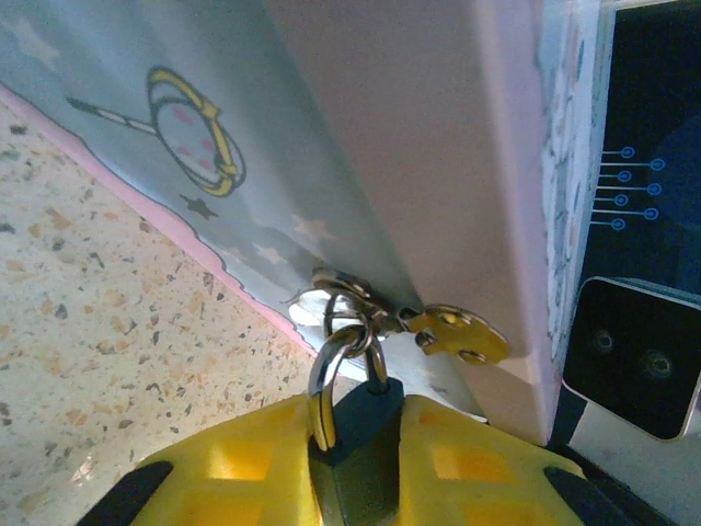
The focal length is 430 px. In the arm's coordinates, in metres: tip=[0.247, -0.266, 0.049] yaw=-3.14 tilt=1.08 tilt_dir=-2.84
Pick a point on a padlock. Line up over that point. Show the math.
Padlock: pixel (370, 403)
Spot straight below the gripper: (225, 376)
Gap right in the image ≈ -0.009 m (as if seen from straight overhead; perspective puts the point's pixel right of the landing spot)
Gap up in the image ≈ 0.011 m (as if seen from straight overhead; perspective puts the point's pixel below the landing spot)
Image right, in the arm's axes = (cos(yaw), sin(yaw)) = (cos(-3.14), sin(-3.14)) = (-1.000, -0.002)
Image up, in the arm's axes = (-sin(yaw), cos(yaw)) = (0.002, -1.000)
Move = gap right · image right + gap up · image up = -0.009 · (-1.000, -0.002) + 0.011 · (0.002, -1.000) = (0.009, -0.011) m
Goal = tip + move = (0.247, -0.266) + (0.009, -0.011) = (0.256, -0.277) m
Length of the move = √(0.009² + (-0.011)²) = 0.014 m
Lined up to begin with (within 0.02 m)? 0.014 < 0.02, so yes
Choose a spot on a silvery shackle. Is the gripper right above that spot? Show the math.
Silvery shackle: pixel (325, 384)
Spot straight below the gripper: (225, 376)
Gap right in the image ≈ -0.017 m (as if seen from straight overhead; perspective puts the point's pixel right of the landing spot)
Gap up in the image ≈ 0.017 m
Image right, in the arm's axes = (cos(yaw), sin(yaw)) = (cos(-3.14), sin(-3.14)) = (-1.000, -0.002)
Image up, in the arm's axes = (-sin(yaw), cos(yaw)) = (0.002, -1.000)
Move = gap right · image right + gap up · image up = -0.017 · (-1.000, -0.002) + 0.017 · (0.002, -1.000) = (0.017, -0.017) m
Goal = tip + move = (0.247, -0.266) + (0.017, -0.017) = (0.264, -0.283) m
Length of the move = √(0.017² + (-0.017)²) = 0.024 m
Lined up (within 0.02 m)? 0.024 ≥ 0.02, so no
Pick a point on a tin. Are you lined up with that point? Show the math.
Tin: pixel (437, 130)
Spot straight below the gripper: (225, 376)
Gap right in the image ≈ -0.032 m (as if seen from straight overhead; perspective puts the point's pixel right of the landing spot)
Gap up in the image ≈ 0.056 m
Image right, in the arm's axes = (cos(yaw), sin(yaw)) = (cos(-3.14), sin(-3.14)) = (-1.000, -0.002)
Image up, in the arm's axes = (-sin(yaw), cos(yaw)) = (0.002, -1.000)
Move = gap right · image right + gap up · image up = -0.032 · (-1.000, -0.002) + 0.056 · (0.002, -1.000) = (0.032, -0.056) m
Goal = tip + move = (0.247, -0.266) + (0.032, -0.056) = (0.279, -0.322) m
Length of the move = √(0.032² + (-0.056)²) = 0.064 m
Lined up (within 0.02 m)? 0.064 ≥ 0.02, so no
